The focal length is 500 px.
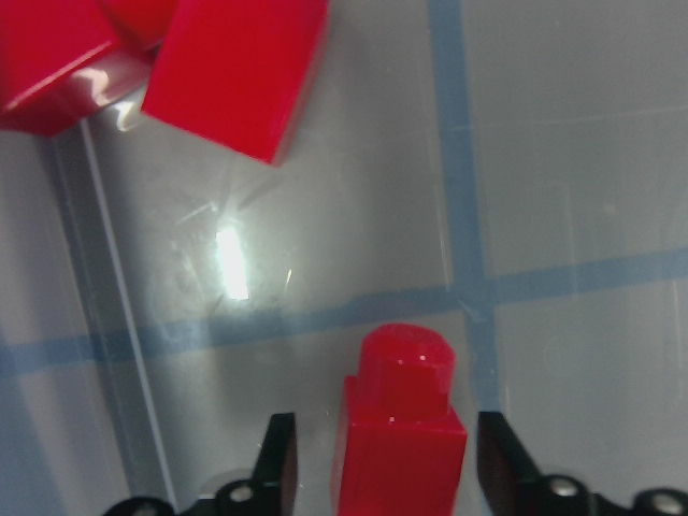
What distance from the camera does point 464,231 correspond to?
164 mm

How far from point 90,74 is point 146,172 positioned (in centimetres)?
3.5

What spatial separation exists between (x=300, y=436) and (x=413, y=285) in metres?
0.068

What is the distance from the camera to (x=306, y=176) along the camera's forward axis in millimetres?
159

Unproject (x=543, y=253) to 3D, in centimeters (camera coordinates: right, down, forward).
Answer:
(6.3, -0.1, 16.7)

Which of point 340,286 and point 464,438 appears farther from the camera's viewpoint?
point 340,286

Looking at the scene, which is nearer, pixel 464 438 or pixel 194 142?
pixel 464 438

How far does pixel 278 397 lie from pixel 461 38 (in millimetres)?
130

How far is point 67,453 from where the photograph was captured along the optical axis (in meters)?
0.172

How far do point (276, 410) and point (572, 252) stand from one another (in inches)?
4.49

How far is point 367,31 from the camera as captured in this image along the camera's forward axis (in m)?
0.148

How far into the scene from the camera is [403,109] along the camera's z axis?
15.3cm

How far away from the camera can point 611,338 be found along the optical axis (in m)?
0.177

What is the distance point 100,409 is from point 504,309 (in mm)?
140

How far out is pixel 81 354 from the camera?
16.4cm

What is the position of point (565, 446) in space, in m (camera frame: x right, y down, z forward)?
(0.079, 0.070, 0.185)

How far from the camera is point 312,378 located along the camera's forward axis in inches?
6.83

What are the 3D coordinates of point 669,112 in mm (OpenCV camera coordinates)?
(101, -46, 160)

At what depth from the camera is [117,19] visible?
0.402 feet

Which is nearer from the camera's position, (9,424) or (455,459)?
(455,459)

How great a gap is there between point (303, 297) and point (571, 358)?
0.317 ft
